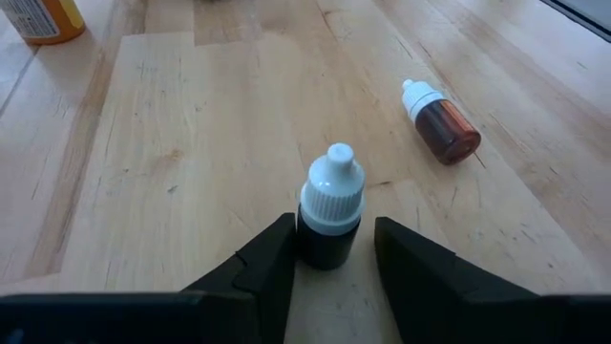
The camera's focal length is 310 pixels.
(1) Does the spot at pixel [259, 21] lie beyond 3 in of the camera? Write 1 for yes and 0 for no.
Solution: 1
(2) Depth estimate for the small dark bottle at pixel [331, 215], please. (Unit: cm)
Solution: 8.3 cm.
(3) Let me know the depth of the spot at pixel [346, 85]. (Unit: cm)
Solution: 16.3 cm.
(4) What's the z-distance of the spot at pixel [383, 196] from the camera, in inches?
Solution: 4.8 in.
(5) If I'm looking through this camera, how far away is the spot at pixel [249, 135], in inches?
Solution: 5.5 in.
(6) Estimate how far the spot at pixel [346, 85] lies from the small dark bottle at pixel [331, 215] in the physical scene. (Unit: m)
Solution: 0.100 m.
